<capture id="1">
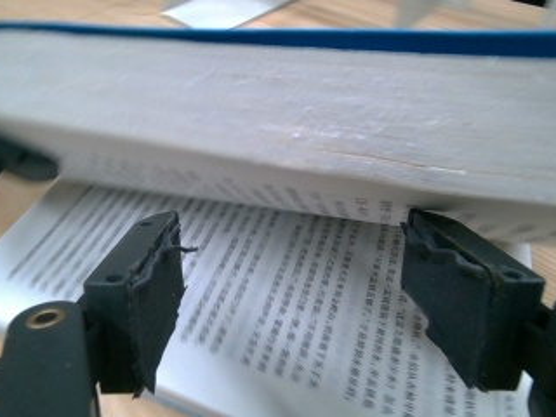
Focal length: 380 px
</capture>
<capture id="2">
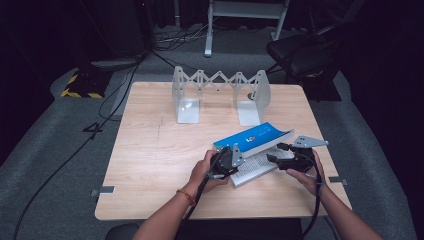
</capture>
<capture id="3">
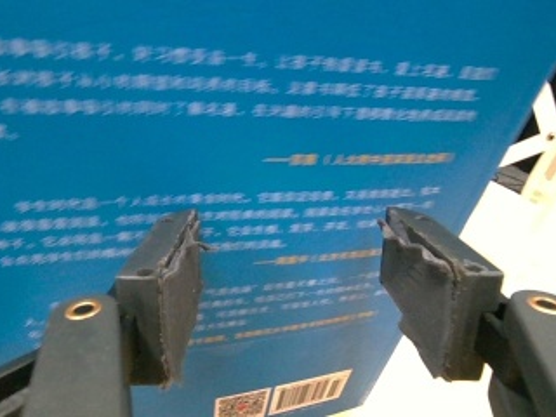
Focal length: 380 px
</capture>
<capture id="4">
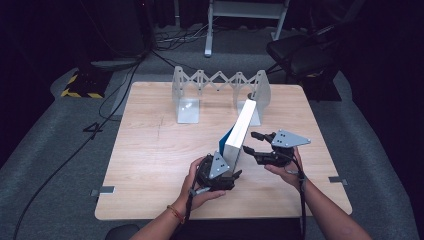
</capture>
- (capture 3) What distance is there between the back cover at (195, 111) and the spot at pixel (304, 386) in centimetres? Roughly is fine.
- The distance is about 15 centimeters.
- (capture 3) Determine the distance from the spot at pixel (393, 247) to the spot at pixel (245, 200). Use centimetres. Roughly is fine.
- It's about 5 centimeters.
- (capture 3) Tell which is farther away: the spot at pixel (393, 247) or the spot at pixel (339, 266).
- The spot at pixel (339, 266) is more distant.
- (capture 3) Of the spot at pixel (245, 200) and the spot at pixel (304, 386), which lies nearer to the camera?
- The spot at pixel (245, 200) is nearer.
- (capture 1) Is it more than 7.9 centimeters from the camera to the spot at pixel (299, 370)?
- yes
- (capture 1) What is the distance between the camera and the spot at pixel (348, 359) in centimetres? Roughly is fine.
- Estimated at 16 centimeters.
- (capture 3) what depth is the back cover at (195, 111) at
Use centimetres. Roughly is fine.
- Somewhere near 10 centimeters.
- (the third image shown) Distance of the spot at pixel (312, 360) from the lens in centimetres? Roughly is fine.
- Roughly 17 centimeters from the viewpoint.
